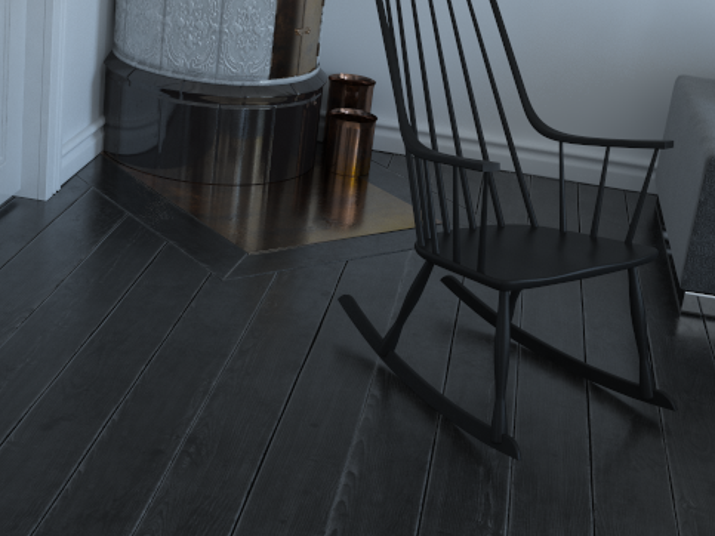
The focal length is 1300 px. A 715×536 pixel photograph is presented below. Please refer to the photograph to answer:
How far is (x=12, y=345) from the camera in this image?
3.07 metres

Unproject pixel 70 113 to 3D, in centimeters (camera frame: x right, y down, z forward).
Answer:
(-91, -49, 414)

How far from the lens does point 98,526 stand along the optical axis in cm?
245

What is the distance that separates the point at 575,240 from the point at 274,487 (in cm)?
99

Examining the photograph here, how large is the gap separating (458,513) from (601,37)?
8.11 feet

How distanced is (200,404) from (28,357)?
17.1 inches

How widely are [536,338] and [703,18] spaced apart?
5.76ft

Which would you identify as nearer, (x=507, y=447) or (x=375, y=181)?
(x=507, y=447)

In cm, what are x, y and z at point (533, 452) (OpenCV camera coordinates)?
(39, 41, 289)

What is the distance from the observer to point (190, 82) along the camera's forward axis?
4177 millimetres

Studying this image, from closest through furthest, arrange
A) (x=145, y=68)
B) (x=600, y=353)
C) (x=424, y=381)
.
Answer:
(x=424, y=381), (x=600, y=353), (x=145, y=68)

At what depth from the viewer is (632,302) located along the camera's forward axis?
10.1 ft

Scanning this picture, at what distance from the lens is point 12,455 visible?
264 cm

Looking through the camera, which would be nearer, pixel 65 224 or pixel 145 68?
pixel 65 224

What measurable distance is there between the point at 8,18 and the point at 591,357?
1.86m

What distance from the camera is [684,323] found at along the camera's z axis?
3.68m

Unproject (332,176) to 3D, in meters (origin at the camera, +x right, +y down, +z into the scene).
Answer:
(-0.09, -0.32, 4.51)

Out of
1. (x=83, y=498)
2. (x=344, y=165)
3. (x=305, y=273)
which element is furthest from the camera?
(x=344, y=165)

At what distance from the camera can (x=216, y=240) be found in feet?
12.6

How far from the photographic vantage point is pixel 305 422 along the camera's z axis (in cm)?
290

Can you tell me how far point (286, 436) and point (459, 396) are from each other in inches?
19.0

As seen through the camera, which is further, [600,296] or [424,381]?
[600,296]

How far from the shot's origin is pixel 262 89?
13.9 ft
